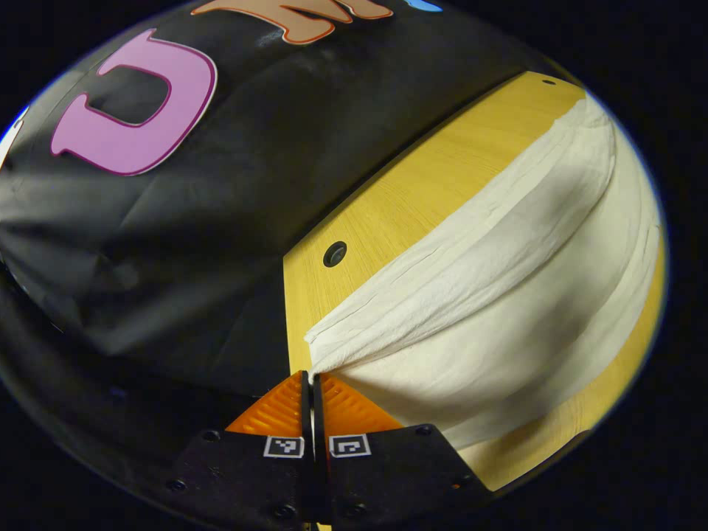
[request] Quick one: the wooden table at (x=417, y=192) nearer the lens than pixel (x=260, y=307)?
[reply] Yep.
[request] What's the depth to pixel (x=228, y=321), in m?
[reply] Roughly 0.496 meters.
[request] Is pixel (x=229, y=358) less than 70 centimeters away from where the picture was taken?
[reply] Yep.
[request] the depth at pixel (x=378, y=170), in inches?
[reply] 17.4 inches or so.
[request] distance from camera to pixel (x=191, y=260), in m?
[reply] Looks like 0.389 meters.
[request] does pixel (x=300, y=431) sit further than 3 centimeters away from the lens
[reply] Yep.
